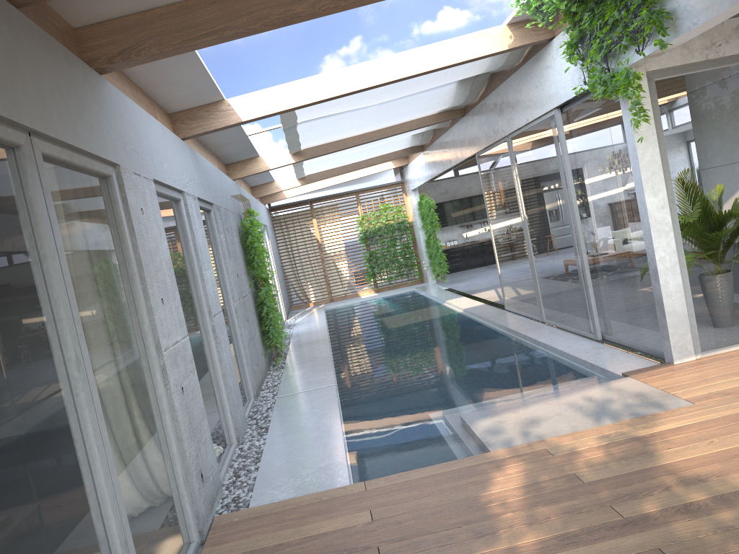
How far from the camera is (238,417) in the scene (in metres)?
6.37

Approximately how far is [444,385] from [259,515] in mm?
3214

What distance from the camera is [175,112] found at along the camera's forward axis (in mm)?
6619

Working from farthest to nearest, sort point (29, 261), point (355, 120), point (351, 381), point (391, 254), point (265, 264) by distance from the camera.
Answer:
point (391, 254) > point (265, 264) > point (355, 120) > point (351, 381) > point (29, 261)

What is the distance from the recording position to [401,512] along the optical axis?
397 centimetres

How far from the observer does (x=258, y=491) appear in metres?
4.85

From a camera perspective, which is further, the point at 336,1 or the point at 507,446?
the point at 507,446

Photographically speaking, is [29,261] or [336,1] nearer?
[29,261]

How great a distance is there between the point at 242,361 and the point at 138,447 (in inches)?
172

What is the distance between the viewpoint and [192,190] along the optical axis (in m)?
6.45

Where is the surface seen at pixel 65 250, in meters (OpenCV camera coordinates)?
(-1.45, -0.13, 3.05)

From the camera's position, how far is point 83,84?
3.63 meters

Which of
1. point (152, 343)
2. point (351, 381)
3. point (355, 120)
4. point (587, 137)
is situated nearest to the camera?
point (152, 343)

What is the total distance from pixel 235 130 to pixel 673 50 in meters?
5.16

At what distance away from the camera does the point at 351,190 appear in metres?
19.0

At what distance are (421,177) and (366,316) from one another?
13.1ft

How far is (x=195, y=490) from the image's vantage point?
4.21 metres

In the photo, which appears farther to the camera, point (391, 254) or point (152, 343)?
point (391, 254)

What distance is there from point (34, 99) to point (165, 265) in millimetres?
1939

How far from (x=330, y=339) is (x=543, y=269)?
15.8 ft

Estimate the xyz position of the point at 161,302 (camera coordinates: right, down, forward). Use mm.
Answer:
(-1408, 173, 4328)

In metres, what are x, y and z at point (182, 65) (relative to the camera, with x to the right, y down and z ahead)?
(-1.53, -1.74, 5.26)

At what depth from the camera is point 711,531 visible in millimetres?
3072
